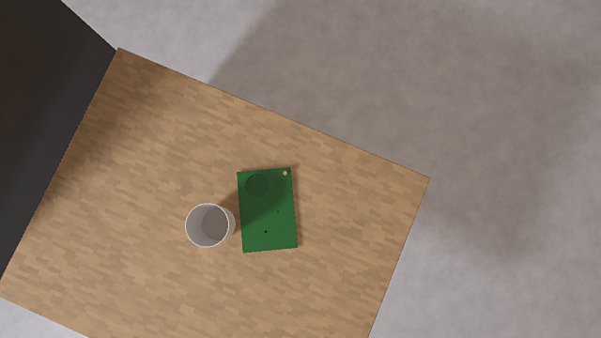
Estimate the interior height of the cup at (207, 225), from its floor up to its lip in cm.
10.1

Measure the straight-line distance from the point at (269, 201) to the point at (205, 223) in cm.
14.5

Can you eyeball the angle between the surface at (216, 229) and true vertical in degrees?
90

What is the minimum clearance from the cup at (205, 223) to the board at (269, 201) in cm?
1.1

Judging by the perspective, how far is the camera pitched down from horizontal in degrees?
83

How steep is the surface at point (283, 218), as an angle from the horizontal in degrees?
1

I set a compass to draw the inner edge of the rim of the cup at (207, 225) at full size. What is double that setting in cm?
7.9

